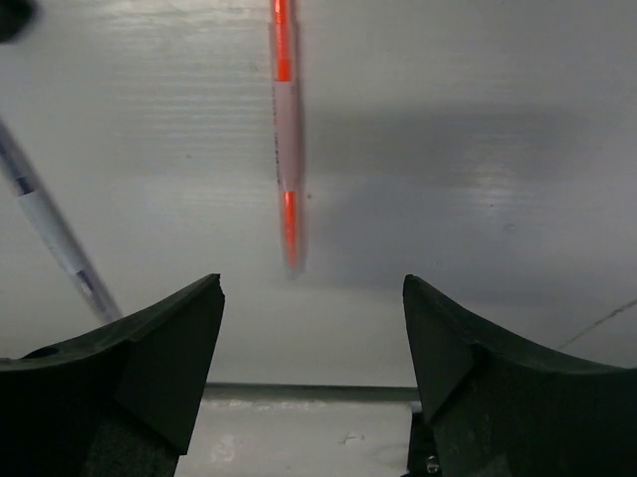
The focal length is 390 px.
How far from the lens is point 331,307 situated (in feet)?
0.74

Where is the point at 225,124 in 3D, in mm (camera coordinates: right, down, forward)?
(-46, -50, 177)

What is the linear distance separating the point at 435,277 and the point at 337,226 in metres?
0.06

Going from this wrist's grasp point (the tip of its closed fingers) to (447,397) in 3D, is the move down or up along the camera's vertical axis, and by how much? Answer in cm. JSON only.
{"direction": "down", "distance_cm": 2.1}

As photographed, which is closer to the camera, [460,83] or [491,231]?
[460,83]

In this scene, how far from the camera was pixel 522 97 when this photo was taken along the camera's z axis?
16.4 cm

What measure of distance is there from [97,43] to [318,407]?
240mm

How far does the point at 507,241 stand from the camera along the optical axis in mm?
198

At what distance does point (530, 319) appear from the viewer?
22.1 centimetres

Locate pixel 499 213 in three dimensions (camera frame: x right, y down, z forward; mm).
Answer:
(84, -11, 190)

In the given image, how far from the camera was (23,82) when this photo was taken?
0.568 feet

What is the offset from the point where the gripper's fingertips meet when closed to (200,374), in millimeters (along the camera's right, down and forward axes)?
(-35, 26, -24)

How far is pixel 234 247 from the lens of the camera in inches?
8.24

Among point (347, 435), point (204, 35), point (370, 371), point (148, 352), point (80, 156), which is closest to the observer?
point (148, 352)

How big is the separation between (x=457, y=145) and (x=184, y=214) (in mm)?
138

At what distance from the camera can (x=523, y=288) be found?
0.21 m

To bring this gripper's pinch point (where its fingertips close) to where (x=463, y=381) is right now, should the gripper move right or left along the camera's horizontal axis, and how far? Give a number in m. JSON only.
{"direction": "right", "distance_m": 0.036}

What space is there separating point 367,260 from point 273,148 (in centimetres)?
7.6

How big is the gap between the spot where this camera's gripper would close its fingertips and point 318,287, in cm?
7.1

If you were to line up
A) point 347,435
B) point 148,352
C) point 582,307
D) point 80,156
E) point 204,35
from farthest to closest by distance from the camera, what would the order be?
point 347,435 → point 582,307 → point 80,156 → point 204,35 → point 148,352

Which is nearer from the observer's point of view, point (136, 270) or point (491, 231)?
point (491, 231)

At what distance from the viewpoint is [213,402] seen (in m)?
0.27

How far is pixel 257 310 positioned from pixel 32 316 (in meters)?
0.15

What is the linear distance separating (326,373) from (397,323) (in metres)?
0.06

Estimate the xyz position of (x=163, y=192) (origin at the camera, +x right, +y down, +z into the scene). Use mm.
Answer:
(-82, -22, 196)

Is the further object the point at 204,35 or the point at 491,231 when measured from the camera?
the point at 491,231

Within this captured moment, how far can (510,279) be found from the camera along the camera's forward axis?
0.685 feet
